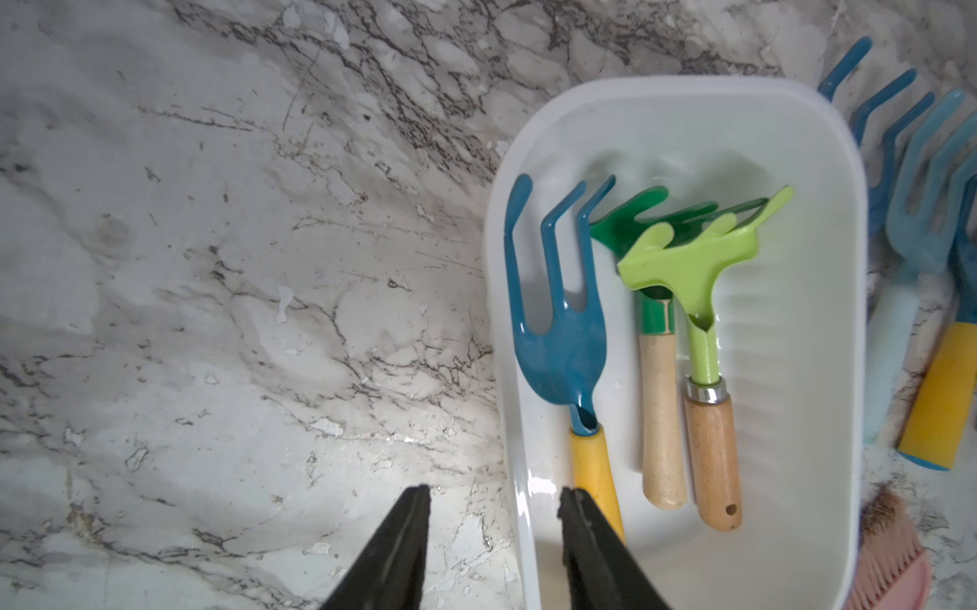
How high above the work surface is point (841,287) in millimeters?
64

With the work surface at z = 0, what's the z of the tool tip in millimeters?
86

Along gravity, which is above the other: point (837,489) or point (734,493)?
point (837,489)

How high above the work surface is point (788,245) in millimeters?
45

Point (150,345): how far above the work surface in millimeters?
0

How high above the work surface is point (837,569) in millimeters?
74

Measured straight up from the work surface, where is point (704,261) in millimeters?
42

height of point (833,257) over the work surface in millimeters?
62

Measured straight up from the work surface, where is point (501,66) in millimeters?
0

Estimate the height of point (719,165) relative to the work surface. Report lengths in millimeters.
42

